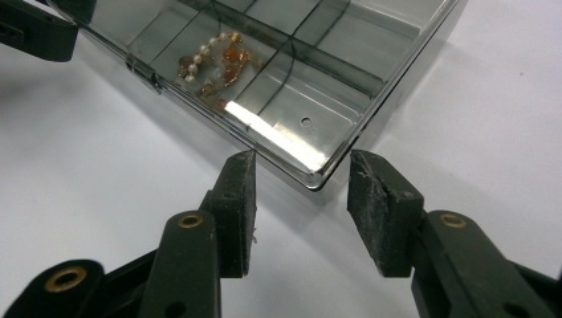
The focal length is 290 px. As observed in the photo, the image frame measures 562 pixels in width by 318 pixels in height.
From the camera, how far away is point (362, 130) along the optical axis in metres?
0.099

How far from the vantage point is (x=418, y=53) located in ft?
0.351

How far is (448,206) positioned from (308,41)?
112 mm

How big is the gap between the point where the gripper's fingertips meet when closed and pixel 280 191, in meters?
0.036

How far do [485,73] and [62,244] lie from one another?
0.806 feet

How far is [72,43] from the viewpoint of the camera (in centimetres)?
15.4

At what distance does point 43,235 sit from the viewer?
16.5cm

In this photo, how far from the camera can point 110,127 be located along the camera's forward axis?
0.600ft

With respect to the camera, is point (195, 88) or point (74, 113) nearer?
point (195, 88)

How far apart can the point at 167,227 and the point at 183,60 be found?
5.12 inches

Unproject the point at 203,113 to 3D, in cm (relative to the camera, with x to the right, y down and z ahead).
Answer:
(-3.1, -1.8, 11.7)

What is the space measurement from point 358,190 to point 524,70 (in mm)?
122

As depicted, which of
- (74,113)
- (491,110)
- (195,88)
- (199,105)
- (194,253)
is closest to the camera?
(194,253)

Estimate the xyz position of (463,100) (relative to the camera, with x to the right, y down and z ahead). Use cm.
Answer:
(9.2, -2.9, 14.4)

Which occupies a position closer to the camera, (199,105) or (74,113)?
(199,105)

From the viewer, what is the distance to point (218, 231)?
2.79 inches

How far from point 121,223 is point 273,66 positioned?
11.9 centimetres

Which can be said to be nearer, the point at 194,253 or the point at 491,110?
the point at 194,253

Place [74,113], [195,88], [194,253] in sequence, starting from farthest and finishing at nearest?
[74,113], [195,88], [194,253]

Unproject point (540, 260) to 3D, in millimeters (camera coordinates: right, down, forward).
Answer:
(103, 41, 114)

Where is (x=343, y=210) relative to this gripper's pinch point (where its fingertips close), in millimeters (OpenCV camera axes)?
(21, 18, 24)

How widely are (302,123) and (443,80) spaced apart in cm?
7.7

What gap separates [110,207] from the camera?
163mm

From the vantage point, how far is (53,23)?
14.1cm

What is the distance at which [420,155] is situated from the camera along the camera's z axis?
138 mm

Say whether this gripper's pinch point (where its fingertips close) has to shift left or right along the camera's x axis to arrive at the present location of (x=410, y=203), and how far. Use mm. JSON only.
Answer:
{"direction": "right", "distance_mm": 23}

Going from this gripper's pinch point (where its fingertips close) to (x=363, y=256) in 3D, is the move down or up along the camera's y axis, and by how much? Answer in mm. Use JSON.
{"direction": "down", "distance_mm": 37}
